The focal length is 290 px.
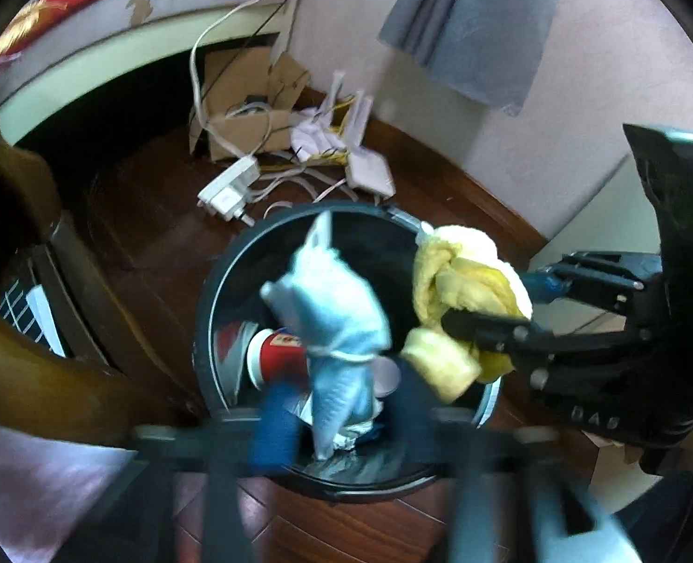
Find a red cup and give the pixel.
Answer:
(277, 353)

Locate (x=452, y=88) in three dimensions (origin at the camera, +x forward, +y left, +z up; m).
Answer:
(0.384, -0.183, 0.333)

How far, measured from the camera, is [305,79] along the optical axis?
52.5 cm

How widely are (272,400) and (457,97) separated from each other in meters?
0.728

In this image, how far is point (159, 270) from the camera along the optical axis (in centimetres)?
42.6

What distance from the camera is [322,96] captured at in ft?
2.410

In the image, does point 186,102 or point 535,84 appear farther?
point 186,102

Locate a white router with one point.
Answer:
(370, 176)

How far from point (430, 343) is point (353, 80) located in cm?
79.2

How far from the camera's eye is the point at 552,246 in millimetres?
593

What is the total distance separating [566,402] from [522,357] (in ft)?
0.101

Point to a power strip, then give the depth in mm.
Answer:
[231,190], 483 mm

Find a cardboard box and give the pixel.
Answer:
(240, 111)

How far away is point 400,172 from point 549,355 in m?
0.689

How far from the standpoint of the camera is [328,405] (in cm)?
9.0

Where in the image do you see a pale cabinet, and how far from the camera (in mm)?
(585, 232), 460 mm

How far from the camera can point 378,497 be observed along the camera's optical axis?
0.138 m

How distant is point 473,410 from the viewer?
7.44 inches

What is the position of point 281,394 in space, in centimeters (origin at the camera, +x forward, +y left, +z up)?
(9.4, 2.3, -4.0)

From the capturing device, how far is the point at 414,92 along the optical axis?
0.596 metres

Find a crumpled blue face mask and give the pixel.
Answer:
(333, 325)

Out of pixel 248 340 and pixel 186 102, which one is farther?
pixel 186 102
